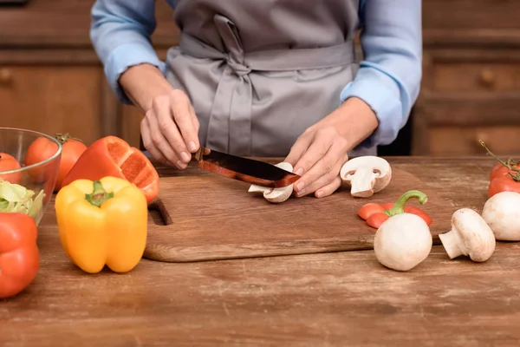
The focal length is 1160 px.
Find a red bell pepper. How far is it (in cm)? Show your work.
Position in the image: (115, 166)
Opposite edges: (78, 158), (158, 174)
Size in the image = √((158 − 78)² + (174 − 158)²) = 82 px
Real size ≈ 9.5 cm
Depth = focal length × real size ÷ size in the image = 1160 × 9.5 ÷ 82 = 134.4 cm
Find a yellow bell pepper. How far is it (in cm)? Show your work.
Position in the image: (102, 224)
Opposite edges: (74, 180), (132, 268)
Size in the image = √((132 − 74)² + (268 − 180)²) = 105 px
Real size ≈ 10.6 cm
Depth = focal length × real size ÷ size in the image = 1160 × 10.6 ÷ 105 = 117.1 cm
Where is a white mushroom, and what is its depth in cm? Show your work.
Position in the image: (402, 242)
Opposite edges: (378, 260), (426, 224)
Size in the image = √((426 − 378)² + (260 − 224)²) = 60 px
Real size ≈ 6.2 cm
Depth = focal length × real size ÷ size in the image = 1160 × 6.2 ÷ 60 = 119.9 cm
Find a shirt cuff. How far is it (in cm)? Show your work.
Position in the image: (380, 108)
Opposite edges: (361, 79), (393, 140)
Size in the image = √((393 − 361)² + (140 − 79)²) = 69 px
Real size ≈ 9.0 cm
Depth = focal length × real size ÷ size in the image = 1160 × 9.0 ÷ 69 = 151.3 cm
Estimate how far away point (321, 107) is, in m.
1.606
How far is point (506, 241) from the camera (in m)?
1.286
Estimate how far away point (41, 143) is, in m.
1.305
